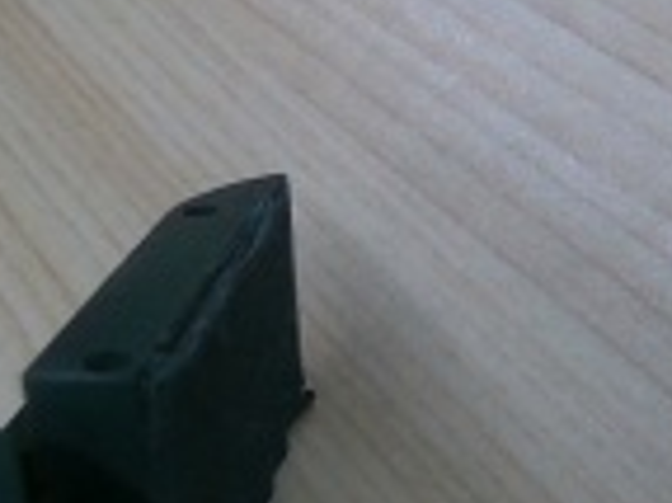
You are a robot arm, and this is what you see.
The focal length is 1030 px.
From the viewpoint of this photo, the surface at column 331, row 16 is 0.131 m away.
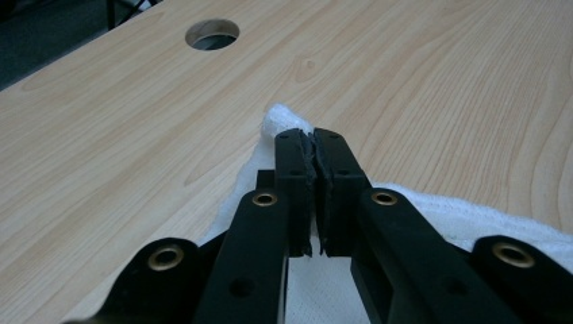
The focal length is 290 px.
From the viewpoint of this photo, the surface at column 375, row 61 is 0.242 m away.
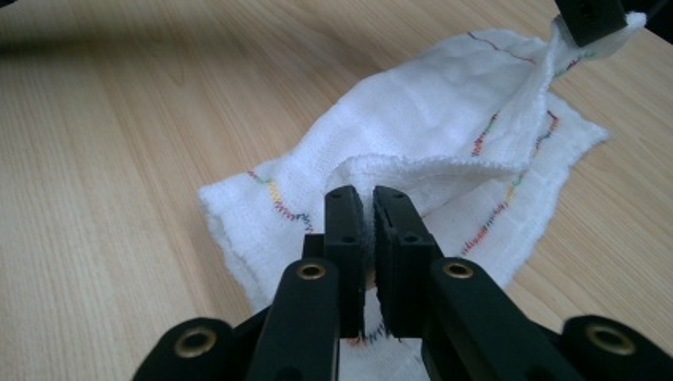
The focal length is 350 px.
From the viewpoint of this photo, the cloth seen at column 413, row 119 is 0.214 m away.
